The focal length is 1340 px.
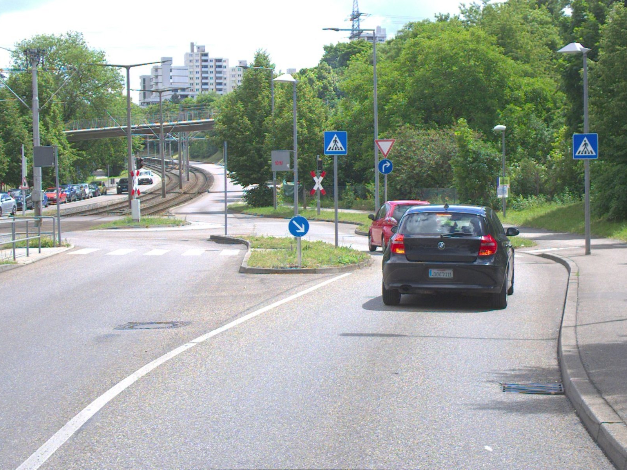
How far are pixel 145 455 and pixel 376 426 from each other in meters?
1.84

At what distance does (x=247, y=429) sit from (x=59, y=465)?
62.0 inches

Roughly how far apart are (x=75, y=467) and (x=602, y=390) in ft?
14.3

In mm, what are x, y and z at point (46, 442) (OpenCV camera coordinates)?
(-1695, 1309, 8487)

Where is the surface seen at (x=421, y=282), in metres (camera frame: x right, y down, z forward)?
(1.42, 0.62, 17.76)

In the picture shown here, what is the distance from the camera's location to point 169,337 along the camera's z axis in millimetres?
14440

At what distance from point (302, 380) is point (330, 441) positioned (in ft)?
9.08

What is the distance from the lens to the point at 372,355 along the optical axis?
13.2 meters

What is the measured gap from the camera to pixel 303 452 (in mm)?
8239

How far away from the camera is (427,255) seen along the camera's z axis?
57.8 feet

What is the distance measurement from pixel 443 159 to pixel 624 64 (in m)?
24.8

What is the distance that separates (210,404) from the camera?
10090 mm

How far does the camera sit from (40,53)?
60.9 metres

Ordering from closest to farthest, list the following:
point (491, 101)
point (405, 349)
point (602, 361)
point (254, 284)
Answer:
1. point (602, 361)
2. point (405, 349)
3. point (254, 284)
4. point (491, 101)

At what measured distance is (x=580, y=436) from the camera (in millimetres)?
8942

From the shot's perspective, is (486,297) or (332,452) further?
(486,297)

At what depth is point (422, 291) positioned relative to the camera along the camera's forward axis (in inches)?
698

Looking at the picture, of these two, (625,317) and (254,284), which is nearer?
(625,317)

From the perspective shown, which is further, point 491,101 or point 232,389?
point 491,101

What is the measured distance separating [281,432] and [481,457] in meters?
1.46

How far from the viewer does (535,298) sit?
20612mm

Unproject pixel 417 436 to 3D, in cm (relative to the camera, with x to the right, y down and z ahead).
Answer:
(68, 131, 880)

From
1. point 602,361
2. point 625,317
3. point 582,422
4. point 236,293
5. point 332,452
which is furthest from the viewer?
point 236,293
